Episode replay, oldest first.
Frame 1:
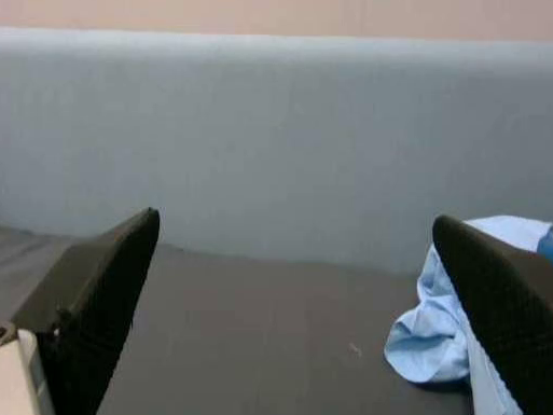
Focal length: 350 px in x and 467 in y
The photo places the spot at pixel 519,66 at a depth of 66 centimetres.
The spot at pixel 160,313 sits 57 centimetres from the camera.
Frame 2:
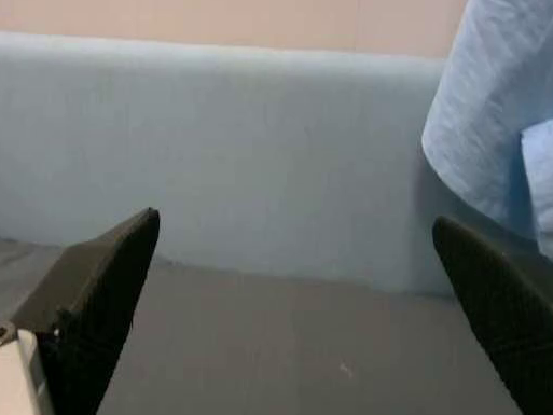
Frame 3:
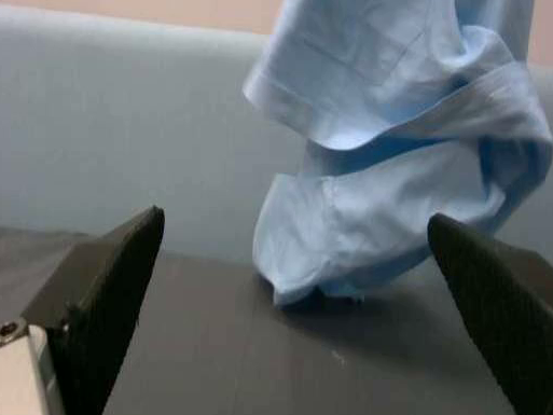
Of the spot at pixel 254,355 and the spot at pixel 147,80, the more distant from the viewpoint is the spot at pixel 147,80.
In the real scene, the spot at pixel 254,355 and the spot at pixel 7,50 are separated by 68 centimetres, point to point.
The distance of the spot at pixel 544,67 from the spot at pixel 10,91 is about 107 centimetres.
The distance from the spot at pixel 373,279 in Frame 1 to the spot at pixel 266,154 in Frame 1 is 29 centimetres.
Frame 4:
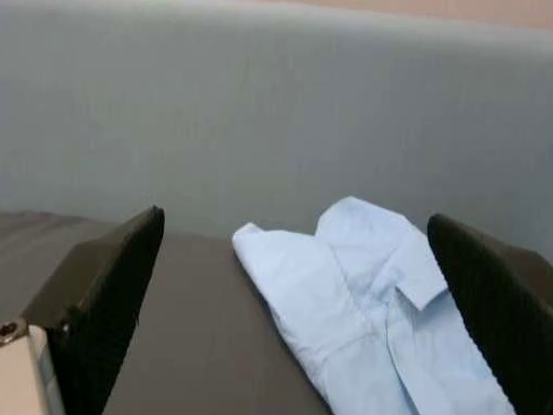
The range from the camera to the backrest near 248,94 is 67 centimetres.
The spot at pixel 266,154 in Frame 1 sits 74 centimetres from the camera.
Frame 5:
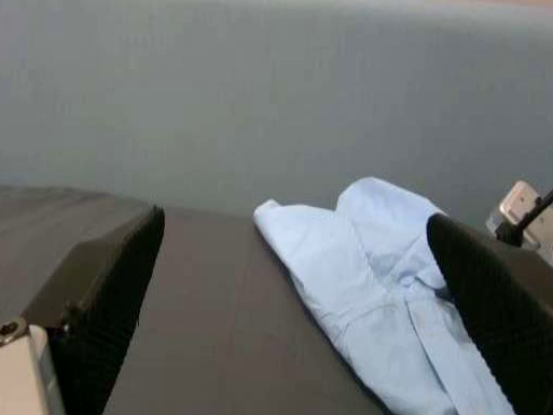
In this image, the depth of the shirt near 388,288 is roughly 46 centimetres.
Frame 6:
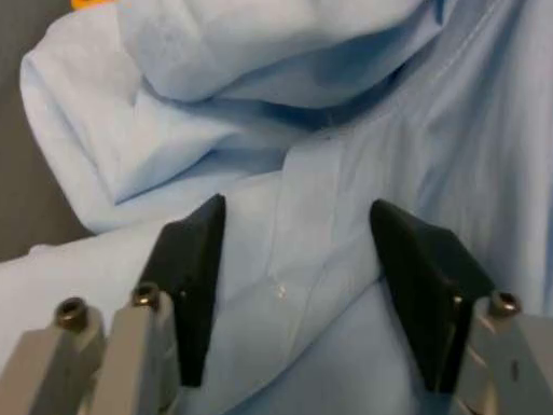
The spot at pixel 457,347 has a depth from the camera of 10 centimetres.
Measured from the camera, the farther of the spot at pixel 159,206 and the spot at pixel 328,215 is the spot at pixel 159,206.
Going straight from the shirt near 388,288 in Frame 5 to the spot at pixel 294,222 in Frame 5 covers 16 centimetres.
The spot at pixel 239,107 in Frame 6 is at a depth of 17 centimetres.
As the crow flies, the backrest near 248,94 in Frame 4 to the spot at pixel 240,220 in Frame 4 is 20 centimetres.
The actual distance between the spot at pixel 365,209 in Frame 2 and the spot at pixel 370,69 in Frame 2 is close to 21 centimetres.
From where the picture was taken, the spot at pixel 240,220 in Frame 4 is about 74 centimetres away.
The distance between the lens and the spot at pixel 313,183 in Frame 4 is 72 centimetres.
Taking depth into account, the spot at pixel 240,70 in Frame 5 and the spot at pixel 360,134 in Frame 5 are 25 centimetres apart.
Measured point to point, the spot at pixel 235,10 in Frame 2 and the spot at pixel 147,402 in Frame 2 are 59 centimetres apart.
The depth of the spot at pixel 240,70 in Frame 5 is 68 centimetres.
